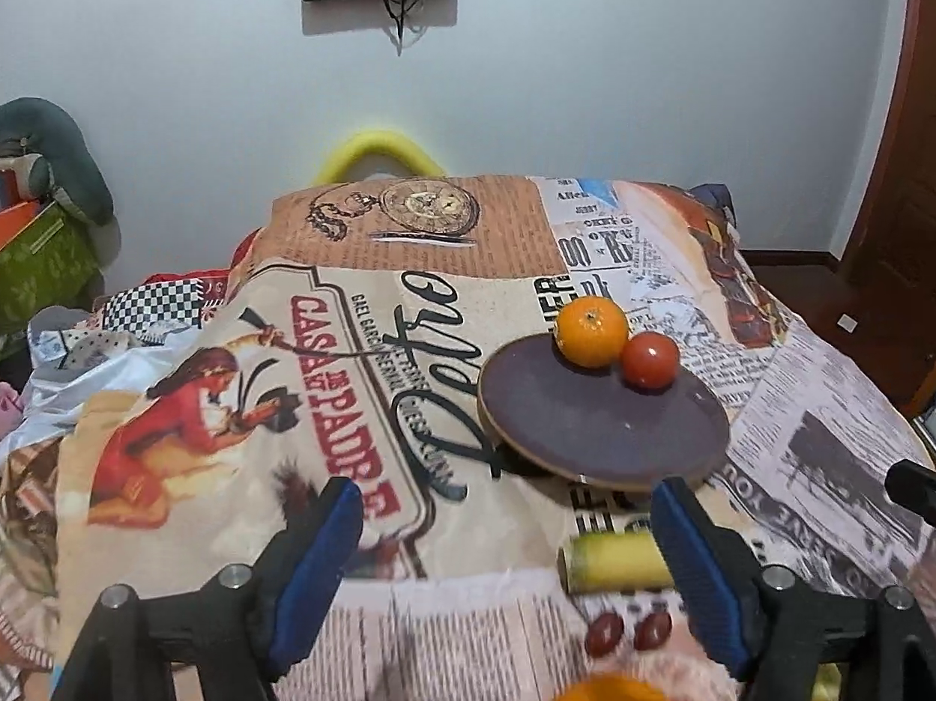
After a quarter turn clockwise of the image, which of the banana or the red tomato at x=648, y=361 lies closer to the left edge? The banana
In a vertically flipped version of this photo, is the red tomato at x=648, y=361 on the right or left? Right
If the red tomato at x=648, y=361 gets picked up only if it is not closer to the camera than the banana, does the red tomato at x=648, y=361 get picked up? Yes
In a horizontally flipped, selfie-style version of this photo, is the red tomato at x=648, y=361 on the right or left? Left
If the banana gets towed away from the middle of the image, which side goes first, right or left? Right
